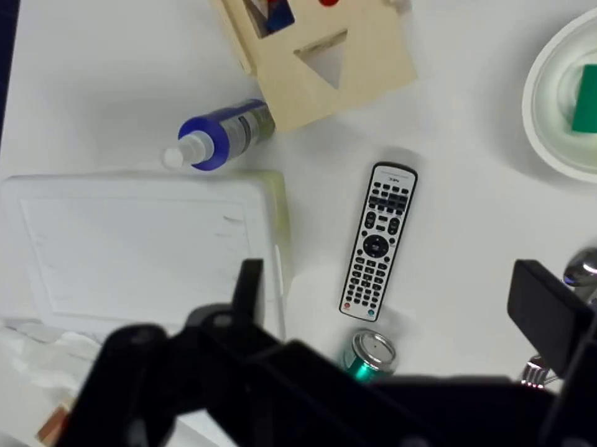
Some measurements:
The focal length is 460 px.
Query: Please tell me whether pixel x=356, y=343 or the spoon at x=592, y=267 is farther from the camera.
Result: pixel x=356, y=343
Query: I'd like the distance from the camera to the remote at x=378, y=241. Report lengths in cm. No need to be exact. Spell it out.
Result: fifty-four centimetres
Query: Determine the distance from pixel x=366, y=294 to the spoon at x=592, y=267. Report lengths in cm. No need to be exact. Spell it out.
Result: twenty-five centimetres
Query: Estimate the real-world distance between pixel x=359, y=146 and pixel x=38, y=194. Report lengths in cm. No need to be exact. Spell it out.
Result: thirty-six centimetres
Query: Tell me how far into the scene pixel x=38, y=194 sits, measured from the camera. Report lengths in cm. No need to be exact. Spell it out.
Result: fifty-one centimetres
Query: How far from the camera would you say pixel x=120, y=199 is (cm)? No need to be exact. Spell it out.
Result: forty-eight centimetres
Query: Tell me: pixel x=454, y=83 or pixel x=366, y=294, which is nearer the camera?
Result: pixel x=454, y=83
